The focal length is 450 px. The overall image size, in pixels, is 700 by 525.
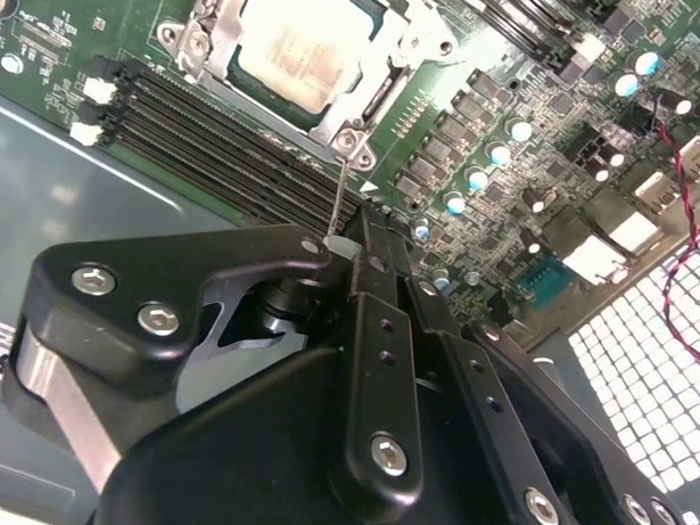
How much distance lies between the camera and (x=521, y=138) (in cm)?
18.5

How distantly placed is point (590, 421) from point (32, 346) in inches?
4.25

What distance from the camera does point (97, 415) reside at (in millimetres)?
62

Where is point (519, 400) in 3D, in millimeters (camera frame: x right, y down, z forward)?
(38, 31, 103)

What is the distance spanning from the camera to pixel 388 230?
0.490 feet

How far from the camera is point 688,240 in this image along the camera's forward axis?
0.178m

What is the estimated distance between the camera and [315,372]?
0.080m

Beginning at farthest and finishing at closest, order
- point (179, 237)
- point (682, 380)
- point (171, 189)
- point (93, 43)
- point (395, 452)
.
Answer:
point (171, 189), point (93, 43), point (682, 380), point (179, 237), point (395, 452)

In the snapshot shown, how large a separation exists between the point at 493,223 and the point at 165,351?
183 mm

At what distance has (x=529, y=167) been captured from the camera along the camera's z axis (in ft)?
0.660

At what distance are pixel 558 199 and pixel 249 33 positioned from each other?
0.152 meters

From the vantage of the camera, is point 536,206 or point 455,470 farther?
point 536,206

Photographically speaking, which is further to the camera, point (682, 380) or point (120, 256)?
point (682, 380)

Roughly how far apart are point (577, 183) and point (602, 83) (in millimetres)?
44

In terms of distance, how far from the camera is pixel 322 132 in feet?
0.621

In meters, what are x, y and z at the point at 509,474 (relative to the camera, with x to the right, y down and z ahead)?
(0.024, 0.032, 0.068)

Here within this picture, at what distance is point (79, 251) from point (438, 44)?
0.152 m

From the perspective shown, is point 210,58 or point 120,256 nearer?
point 120,256

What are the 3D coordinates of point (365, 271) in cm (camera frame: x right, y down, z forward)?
(0.4, 0.2, 11.5)

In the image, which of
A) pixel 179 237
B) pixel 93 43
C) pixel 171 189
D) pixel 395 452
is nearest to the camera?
pixel 395 452

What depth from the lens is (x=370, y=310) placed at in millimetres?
95

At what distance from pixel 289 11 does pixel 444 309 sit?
4.82 inches

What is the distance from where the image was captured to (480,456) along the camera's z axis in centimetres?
7.2
